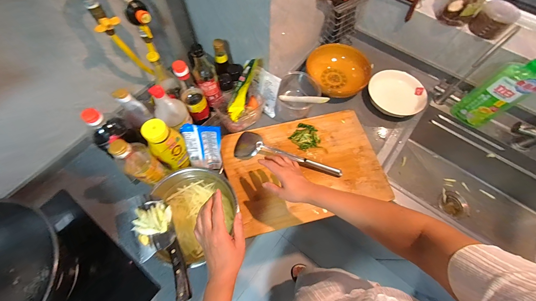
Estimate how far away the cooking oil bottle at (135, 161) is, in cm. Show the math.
Opposite edges: (111, 136), (156, 183)
Real size ~ 16.0 cm
Size in the image = sqrt((156 - 111)**2 + (183 - 136)**2) = 65 px
Focal length ~ 230 px
Distance from the camera = focal length * real size / size in the image = 230 * 16.0 / 65 = 56.6 cm
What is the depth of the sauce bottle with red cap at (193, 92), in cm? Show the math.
Opposite edges: (172, 62), (206, 121)
Real size ~ 20.4 cm
Size in the image = sqrt((206 - 172)**2 + (121 - 62)**2) = 68 px
Distance from the camera = focal length * real size / size in the image = 230 * 20.4 / 68 = 69.0 cm
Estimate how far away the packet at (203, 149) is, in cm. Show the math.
Opposite edges: (200, 125), (200, 167)
Real size ~ 12.0 cm
Size in the image = 167 - 125 = 42 px
Distance from the camera = focal length * real size / size in the image = 230 * 12.0 / 42 = 65.7 cm
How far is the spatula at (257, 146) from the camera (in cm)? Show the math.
Opposite edges: (234, 151), (341, 171)
Real size ~ 33.5 cm
Size in the image = sqrt((341 - 234)**2 + (171 - 151)**2) = 109 px
Distance from the camera = focal length * real size / size in the image = 230 * 33.5 / 109 = 70.7 cm
